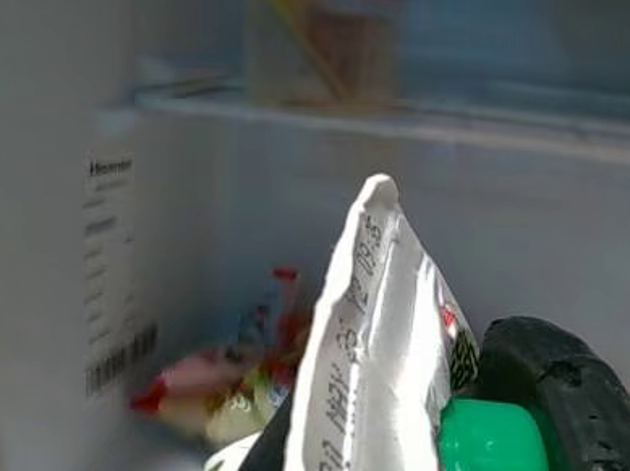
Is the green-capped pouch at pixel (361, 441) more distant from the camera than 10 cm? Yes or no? no
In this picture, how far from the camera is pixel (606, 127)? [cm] about 36.9 cm
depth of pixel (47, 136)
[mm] about 279 mm
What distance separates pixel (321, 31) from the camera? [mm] about 308 mm
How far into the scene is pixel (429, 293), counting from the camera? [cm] about 8.5 cm
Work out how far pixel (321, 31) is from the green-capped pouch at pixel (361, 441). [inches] about 10.6 in
